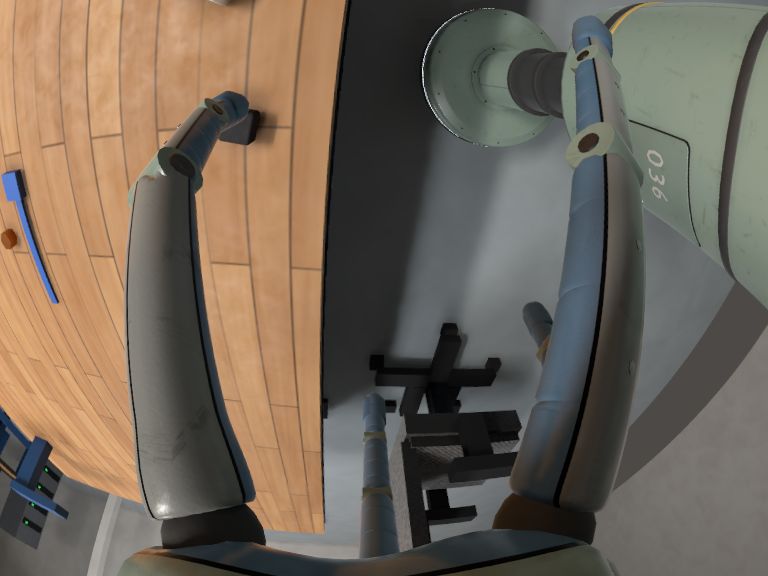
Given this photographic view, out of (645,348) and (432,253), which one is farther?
(645,348)

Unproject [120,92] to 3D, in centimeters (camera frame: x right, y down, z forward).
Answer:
(-38.7, -28.7, 34.2)

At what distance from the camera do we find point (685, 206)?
0.222 meters

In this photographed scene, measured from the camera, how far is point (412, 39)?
949 millimetres

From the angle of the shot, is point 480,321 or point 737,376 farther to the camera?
point 737,376

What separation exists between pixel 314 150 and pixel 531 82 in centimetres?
45.6

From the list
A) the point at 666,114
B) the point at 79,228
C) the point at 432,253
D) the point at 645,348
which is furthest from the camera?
the point at 645,348

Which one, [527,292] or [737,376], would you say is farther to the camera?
[737,376]

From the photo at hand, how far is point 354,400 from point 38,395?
1.664m

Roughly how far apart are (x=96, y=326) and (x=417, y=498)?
44.21 inches

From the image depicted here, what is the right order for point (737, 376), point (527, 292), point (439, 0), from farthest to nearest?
1. point (737, 376)
2. point (527, 292)
3. point (439, 0)

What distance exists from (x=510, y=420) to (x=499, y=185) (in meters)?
0.996

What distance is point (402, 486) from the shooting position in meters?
1.150

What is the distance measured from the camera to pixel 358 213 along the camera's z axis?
1317 millimetres

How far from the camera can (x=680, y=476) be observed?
3087 mm

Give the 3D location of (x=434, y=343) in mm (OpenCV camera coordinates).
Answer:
(261, 287, 1750)

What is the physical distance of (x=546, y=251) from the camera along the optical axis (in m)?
1.470

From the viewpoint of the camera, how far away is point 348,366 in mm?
1808

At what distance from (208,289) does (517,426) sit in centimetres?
132.6

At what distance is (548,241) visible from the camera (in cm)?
144.0

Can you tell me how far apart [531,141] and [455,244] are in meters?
0.536

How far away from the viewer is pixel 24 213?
400 mm

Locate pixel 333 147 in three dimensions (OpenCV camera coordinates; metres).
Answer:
(-0.077, -0.214, 0.491)
